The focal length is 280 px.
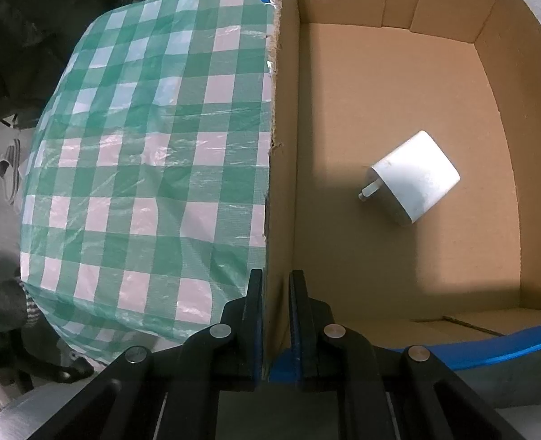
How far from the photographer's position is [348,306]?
8.10 inches

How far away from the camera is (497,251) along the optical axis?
19.6 cm

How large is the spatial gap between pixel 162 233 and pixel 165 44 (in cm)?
22.0

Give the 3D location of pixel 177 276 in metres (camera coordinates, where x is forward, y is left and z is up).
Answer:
(0.214, 0.075, -0.046)

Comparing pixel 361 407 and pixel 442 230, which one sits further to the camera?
pixel 442 230

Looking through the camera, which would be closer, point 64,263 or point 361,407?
point 361,407

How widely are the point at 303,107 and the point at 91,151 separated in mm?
223

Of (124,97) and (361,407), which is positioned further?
(124,97)

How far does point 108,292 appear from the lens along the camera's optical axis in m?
0.220

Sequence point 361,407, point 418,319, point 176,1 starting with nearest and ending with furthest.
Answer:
point 361,407, point 418,319, point 176,1

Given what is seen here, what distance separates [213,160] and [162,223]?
0.069 m

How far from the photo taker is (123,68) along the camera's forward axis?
26.4 cm

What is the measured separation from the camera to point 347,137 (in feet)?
0.741

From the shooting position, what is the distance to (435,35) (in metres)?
0.229

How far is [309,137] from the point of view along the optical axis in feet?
0.746

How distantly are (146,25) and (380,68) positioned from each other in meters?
0.292

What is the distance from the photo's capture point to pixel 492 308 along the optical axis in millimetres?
187

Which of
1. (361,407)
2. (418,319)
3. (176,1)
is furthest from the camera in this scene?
(176,1)

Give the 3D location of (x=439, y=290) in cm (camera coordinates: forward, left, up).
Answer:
(19.8, -14.1, -6.1)

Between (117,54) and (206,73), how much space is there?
0.470 ft

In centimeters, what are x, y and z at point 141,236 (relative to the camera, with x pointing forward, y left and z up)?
(22.5, 11.2, -1.5)

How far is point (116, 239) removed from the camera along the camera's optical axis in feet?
0.748

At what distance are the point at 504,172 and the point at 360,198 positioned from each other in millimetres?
165
